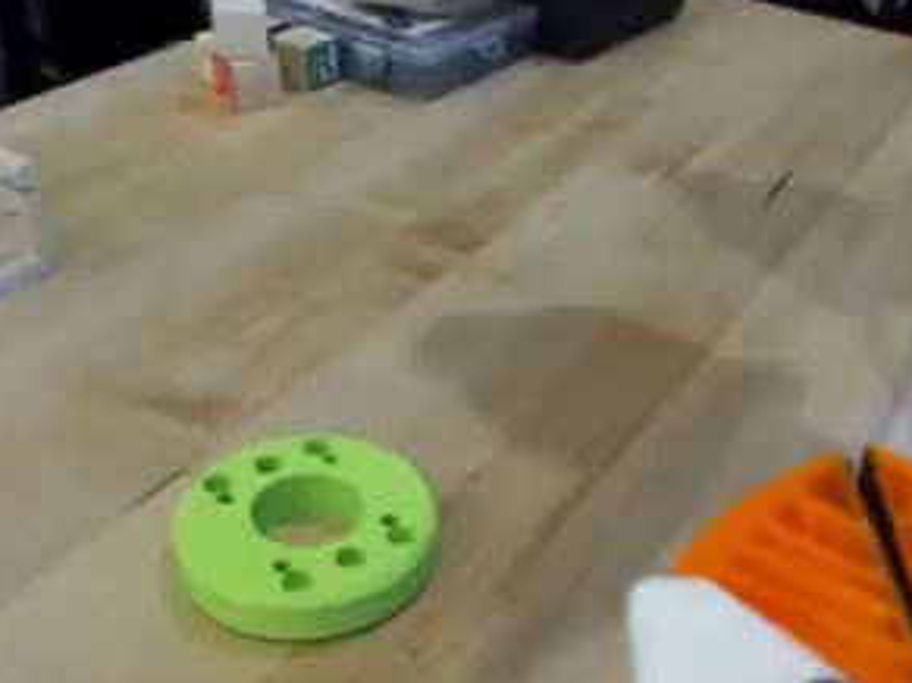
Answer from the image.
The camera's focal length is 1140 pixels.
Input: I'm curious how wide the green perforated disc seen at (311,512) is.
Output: About 0.086 meters, judging by the image.
